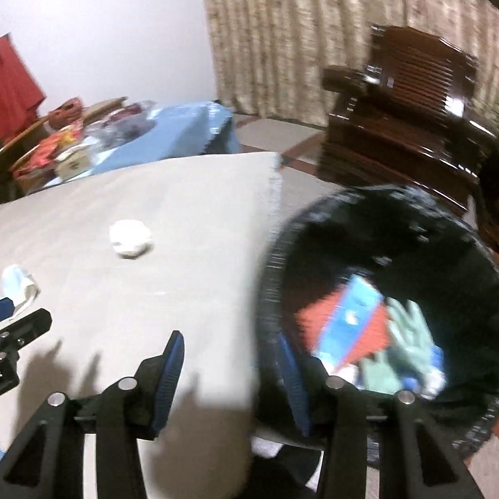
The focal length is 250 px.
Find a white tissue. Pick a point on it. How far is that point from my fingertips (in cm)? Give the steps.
Where the fingertips would meet: pixel (232, 340), depth ≈ 12.9 cm
White tissue: pixel (129, 235), depth ≈ 30.1 cm
Ahead = object depth − fingertip depth = 30.1 − 12.9 = 17.2 cm
Right of the fingertips ≈ -13.1 cm
Down from the fingertips ≈ -8.2 cm
Total distance = √(ahead² + right² + down²) = √(17.2² + (-13.1)² + (-8.2)²) = 23.1 cm
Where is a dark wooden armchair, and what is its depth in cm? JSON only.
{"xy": [403, 120], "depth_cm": 102.1}
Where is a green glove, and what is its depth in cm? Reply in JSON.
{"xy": [378, 375], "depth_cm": 26.1}
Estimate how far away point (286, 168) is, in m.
1.323
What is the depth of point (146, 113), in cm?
66.8
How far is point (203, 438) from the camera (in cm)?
17.9
